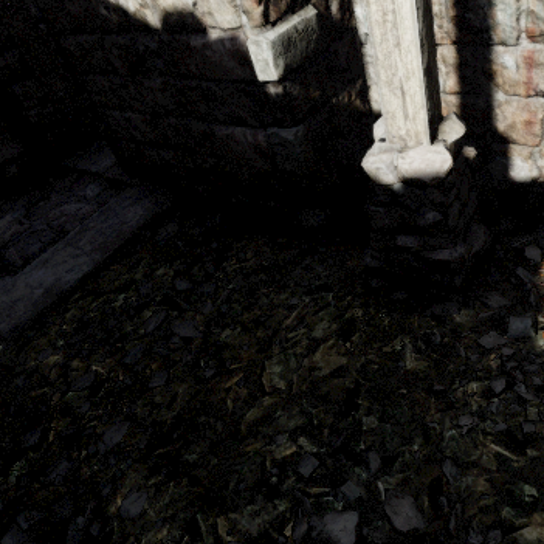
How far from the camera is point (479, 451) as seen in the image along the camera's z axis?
102 inches

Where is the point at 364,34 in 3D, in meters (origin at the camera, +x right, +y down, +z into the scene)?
(0.82, -2.08, 4.23)

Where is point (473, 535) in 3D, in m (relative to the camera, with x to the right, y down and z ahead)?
(0.94, 1.22, 2.30)

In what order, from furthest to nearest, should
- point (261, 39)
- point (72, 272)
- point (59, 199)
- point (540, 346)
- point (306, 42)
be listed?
point (59, 199) → point (72, 272) → point (306, 42) → point (261, 39) → point (540, 346)

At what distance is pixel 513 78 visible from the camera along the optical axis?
3661 mm

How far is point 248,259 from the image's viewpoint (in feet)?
15.4

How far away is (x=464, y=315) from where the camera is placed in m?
3.42

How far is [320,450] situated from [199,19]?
3215 millimetres

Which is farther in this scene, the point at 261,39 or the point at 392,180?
the point at 261,39

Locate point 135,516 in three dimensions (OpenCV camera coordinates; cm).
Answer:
(-79, 143, 303)

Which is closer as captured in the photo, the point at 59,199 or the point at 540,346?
the point at 540,346

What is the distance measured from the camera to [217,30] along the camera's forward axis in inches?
147

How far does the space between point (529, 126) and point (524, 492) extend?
9.22 ft

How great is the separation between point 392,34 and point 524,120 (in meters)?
1.84

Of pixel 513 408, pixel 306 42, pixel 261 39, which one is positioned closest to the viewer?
pixel 513 408

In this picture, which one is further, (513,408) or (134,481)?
(134,481)

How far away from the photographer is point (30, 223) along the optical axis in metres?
6.54

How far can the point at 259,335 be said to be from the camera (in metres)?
3.84

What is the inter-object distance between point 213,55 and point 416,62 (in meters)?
1.83

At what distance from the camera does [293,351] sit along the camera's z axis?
3594mm

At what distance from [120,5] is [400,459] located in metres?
4.19

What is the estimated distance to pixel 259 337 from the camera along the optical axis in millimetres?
3829

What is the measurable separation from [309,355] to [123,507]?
1.47m
